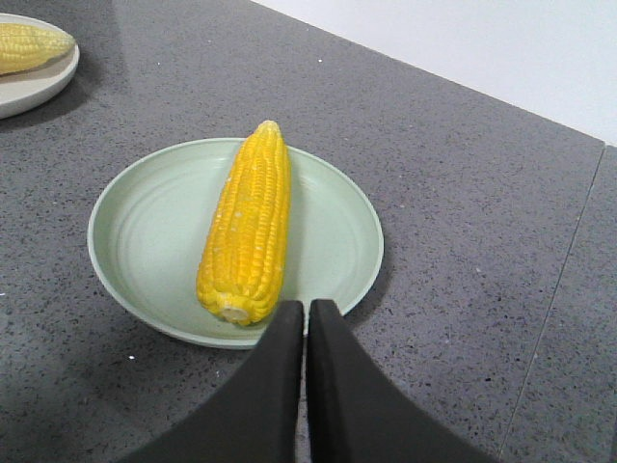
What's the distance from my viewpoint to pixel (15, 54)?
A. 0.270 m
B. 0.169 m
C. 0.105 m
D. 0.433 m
D.
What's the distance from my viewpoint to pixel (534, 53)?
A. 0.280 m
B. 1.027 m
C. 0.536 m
C.
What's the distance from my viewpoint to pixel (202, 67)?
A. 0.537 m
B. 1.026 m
A.
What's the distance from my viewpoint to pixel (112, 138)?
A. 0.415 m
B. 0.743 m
A.
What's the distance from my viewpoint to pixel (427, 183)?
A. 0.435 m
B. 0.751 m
A.
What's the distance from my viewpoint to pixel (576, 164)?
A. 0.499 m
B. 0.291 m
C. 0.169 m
A.
